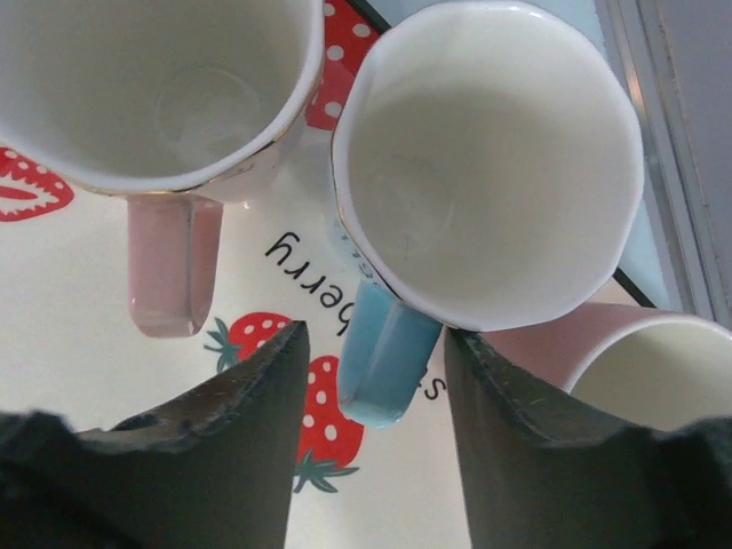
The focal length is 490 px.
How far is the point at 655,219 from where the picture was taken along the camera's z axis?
0.276 m

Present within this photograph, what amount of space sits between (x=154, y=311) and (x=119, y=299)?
10.7 centimetres

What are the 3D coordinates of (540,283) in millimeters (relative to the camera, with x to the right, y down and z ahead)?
(51, 3, 142)

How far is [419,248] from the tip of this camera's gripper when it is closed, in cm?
7.8

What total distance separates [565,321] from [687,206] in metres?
0.203

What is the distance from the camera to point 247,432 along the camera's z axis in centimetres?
7.9

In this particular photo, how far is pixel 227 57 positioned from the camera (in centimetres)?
20.5

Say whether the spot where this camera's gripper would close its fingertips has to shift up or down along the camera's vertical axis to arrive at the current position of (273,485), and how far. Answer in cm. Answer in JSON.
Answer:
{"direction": "down", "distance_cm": 2.4}

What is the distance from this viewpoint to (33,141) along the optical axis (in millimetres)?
106

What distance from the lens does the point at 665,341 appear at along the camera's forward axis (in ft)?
0.543

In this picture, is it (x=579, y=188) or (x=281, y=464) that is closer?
(x=281, y=464)

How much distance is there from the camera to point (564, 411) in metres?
0.080

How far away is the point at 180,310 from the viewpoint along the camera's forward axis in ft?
0.406

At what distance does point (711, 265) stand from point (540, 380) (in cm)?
29.1

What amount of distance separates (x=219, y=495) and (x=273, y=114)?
181mm

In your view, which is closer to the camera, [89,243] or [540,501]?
[540,501]

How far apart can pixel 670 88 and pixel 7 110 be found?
328 millimetres

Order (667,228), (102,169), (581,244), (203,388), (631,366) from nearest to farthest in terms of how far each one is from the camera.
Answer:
(203,388)
(102,169)
(581,244)
(631,366)
(667,228)

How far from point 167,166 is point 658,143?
268 millimetres

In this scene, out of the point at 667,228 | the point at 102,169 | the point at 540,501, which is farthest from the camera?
the point at 667,228

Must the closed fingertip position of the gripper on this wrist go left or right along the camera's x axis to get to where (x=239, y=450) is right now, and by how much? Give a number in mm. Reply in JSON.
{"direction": "left", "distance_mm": 22}

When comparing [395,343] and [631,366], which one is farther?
[631,366]

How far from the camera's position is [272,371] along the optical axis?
0.102 m

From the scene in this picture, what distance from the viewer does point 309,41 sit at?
116 millimetres

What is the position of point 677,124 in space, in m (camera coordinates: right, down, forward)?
(0.190, -0.091, 0.292)

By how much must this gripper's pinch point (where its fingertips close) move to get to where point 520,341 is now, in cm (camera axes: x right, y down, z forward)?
(5.2, 0.6, 2.3)

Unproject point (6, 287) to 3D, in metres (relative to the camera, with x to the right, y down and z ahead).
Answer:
(-0.149, 0.005, 0.206)
